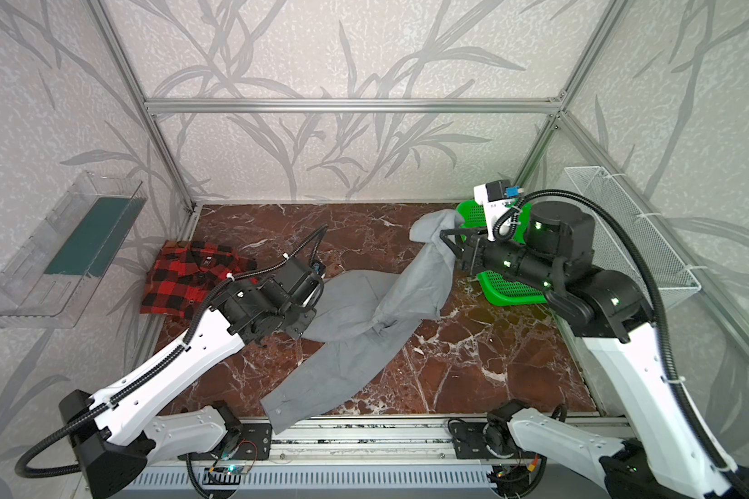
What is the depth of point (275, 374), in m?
0.859
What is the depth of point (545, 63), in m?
0.902
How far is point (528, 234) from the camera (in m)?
0.456
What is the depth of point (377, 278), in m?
0.962
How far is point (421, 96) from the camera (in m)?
0.978
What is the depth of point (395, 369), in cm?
86.7
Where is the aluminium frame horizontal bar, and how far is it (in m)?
(150, 104), 0.964 m
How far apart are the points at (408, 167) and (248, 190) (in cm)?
59.5
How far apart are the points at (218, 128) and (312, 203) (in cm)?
40.9
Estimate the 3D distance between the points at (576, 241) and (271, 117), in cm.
86.8
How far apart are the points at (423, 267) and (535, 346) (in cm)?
48.7
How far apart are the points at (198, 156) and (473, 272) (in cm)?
96.5
